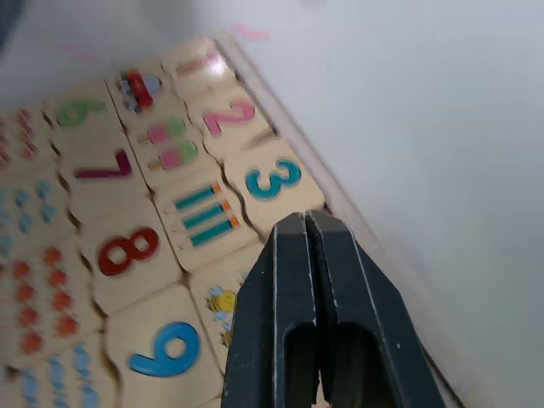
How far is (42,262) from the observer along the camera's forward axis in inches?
4.48

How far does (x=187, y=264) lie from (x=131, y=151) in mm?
55

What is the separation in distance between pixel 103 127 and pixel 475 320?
0.157 metres

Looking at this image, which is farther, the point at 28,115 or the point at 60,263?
the point at 28,115

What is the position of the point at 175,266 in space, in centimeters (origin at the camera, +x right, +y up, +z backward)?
(-3.2, -2.1, -11.1)

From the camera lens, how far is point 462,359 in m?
0.097

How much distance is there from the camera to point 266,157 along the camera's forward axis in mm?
130

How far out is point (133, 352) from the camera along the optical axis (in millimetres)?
99

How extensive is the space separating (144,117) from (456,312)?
139 millimetres

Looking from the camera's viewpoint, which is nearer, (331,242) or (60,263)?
(331,242)

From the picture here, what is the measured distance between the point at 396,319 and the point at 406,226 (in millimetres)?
64

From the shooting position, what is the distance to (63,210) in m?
0.123

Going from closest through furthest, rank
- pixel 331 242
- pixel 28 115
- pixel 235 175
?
pixel 331 242 < pixel 235 175 < pixel 28 115

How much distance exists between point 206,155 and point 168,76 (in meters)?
0.052

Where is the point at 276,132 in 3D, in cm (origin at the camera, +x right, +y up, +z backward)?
(0.2, 3.0, -13.7)

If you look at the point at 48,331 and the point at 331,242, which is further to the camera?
the point at 48,331

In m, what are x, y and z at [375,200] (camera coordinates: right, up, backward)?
(0.038, 0.001, -0.123)

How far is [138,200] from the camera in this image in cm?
12.3

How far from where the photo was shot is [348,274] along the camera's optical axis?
0.220 ft

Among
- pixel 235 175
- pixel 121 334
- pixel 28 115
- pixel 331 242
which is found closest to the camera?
pixel 331 242

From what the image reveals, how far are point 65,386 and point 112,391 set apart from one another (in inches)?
0.56

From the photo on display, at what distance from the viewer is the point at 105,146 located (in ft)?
0.445

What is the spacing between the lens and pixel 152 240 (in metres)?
0.115
